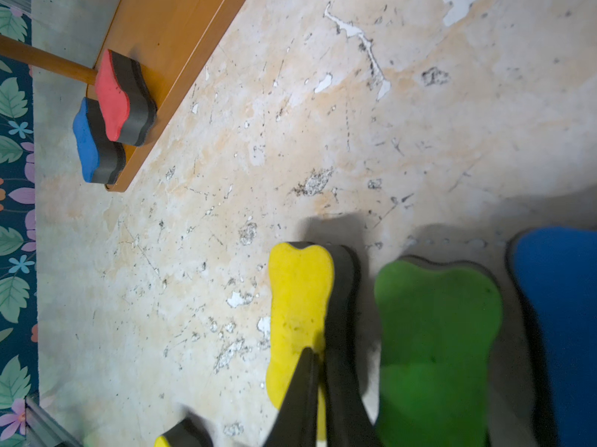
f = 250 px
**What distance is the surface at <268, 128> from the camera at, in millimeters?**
~143 millimeters.

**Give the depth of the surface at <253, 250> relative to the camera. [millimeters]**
~150 millimeters.

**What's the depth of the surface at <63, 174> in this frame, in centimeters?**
~37.3 centimeters.

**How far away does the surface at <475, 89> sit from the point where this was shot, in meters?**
~0.085 meters.

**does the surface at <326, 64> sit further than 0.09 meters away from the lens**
Yes.

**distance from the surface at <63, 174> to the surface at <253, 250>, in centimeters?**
~38.5 centimeters.

